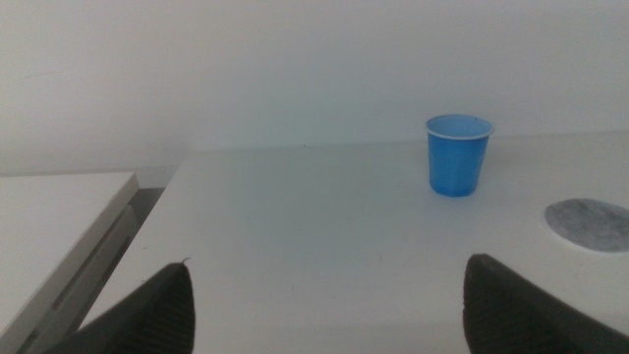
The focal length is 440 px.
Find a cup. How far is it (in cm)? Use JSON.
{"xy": [457, 171], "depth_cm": 47.9}
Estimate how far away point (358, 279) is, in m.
0.386
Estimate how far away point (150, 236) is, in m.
0.470
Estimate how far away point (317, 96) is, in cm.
61.3
